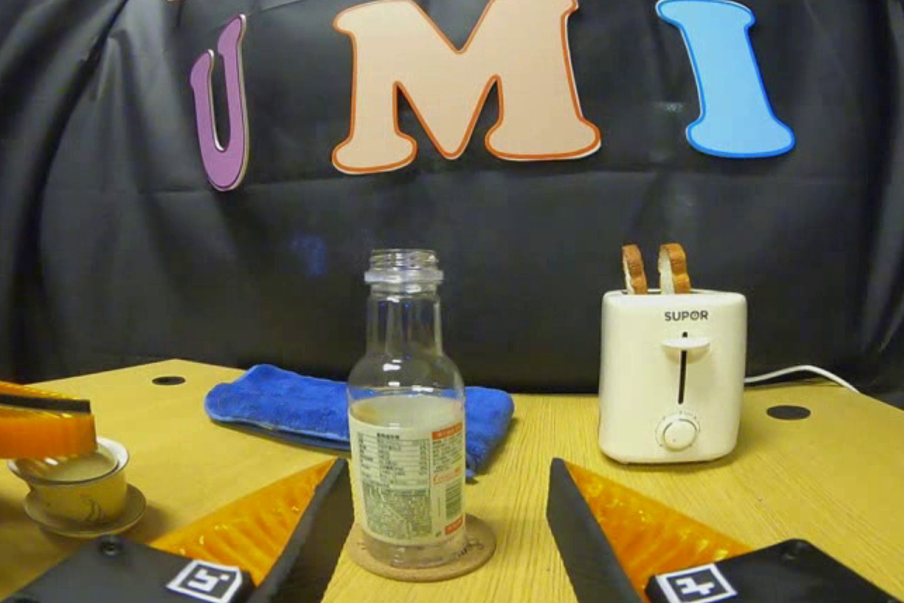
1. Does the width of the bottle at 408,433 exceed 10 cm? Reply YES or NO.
NO.
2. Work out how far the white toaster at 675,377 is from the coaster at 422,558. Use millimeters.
245 mm.
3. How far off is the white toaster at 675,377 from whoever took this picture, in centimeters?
32.7 cm.
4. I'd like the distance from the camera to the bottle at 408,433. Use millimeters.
204 mm.
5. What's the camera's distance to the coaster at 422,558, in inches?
8.3 in.
